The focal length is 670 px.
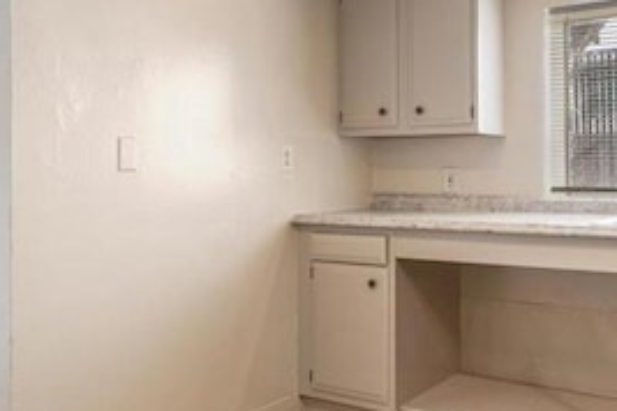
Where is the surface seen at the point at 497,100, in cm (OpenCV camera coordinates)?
(93, -51, 310)

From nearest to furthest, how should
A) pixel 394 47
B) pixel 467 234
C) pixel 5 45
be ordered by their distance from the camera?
1. pixel 5 45
2. pixel 467 234
3. pixel 394 47

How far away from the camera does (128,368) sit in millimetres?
2484

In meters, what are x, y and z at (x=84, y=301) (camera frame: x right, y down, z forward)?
(-0.71, 0.31, 2.35)

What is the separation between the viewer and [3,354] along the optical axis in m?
2.17

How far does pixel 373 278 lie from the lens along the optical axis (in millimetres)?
2861

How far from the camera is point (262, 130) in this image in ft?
9.86

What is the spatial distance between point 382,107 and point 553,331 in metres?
1.35

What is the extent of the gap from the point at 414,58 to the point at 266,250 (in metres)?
1.14

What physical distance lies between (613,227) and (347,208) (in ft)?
5.03

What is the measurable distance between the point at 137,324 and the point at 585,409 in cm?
182

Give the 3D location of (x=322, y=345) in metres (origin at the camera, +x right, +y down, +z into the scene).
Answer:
(0.08, 0.63, 3.05)

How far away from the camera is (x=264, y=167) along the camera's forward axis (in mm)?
3019

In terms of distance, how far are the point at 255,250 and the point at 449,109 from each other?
1089mm

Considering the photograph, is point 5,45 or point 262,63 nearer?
point 5,45

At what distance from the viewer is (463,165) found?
330cm

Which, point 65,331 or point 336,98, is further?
point 336,98

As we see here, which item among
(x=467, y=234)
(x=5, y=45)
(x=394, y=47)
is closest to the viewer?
(x=5, y=45)

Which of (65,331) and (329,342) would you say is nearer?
(65,331)

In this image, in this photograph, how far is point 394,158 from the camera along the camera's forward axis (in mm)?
3552

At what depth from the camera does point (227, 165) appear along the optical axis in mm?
2848

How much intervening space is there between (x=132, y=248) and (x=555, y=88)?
2021mm

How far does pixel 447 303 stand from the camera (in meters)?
3.20
